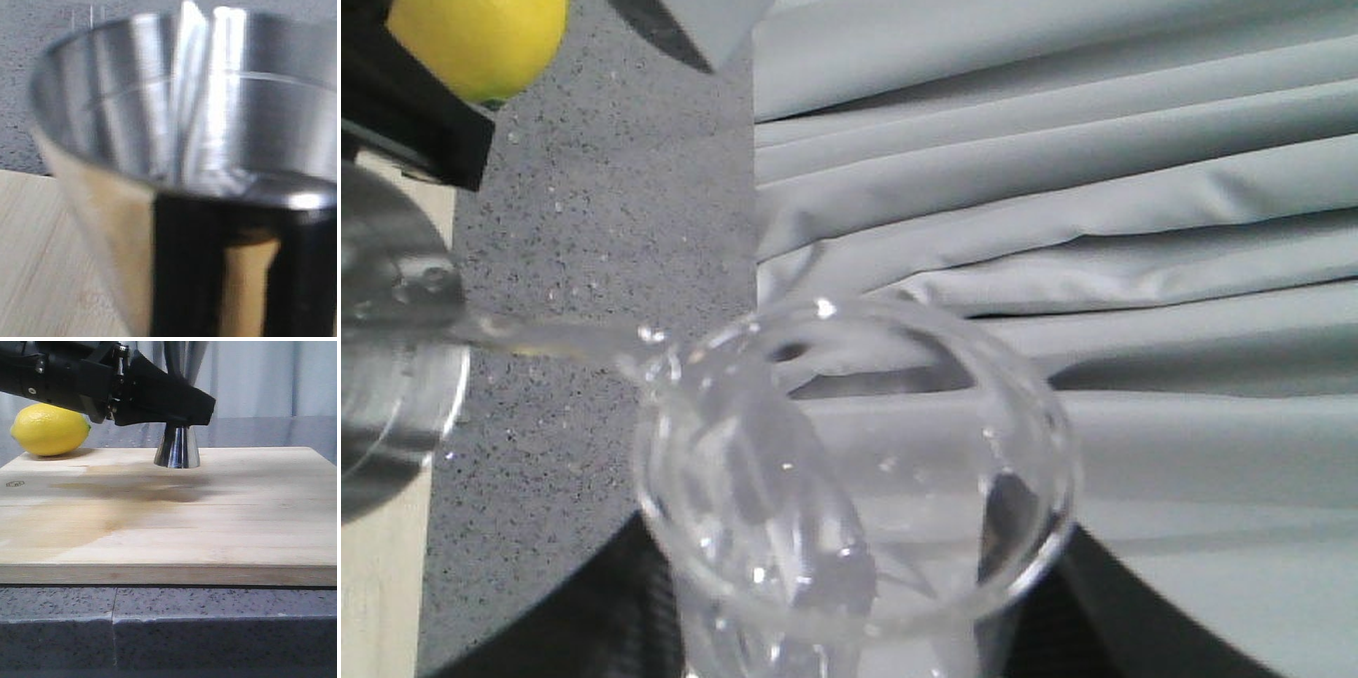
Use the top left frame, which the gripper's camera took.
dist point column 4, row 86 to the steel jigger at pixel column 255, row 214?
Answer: about 0.360 metres
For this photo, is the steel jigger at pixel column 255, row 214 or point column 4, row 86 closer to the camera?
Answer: the steel jigger at pixel column 255, row 214
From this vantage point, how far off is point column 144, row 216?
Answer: about 0.063 metres
